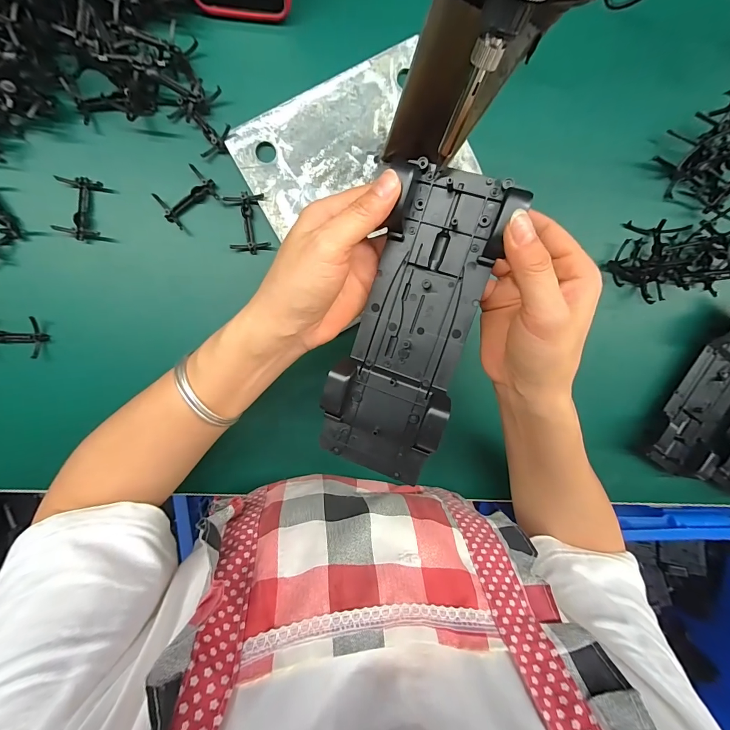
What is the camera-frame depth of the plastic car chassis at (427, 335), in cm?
21.9
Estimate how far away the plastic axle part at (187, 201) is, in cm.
30.2
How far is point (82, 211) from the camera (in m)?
0.283
